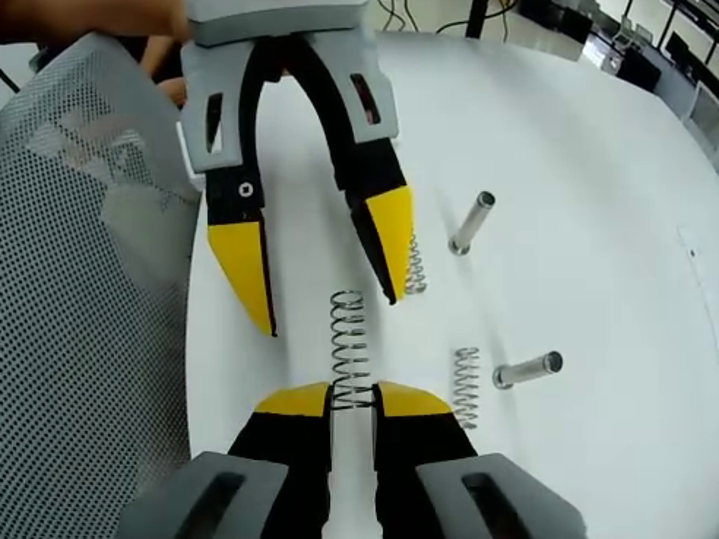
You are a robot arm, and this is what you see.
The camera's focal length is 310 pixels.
Camera-to-point at 271,228 range?
22.2 cm
Judging from the image, how far is the point at 560,34 from the point at 538,457?
545.1 cm
Could you estimate how far the point at 420,111 is from the camera?
29.6 cm
depth from camera for the point at 560,34
291.3 cm
Let me know the depth of the point at 538,457.
15.2 cm
Would you say the point at 466,411 sits under 8.8 cm away from the camera? Answer yes or no.
no
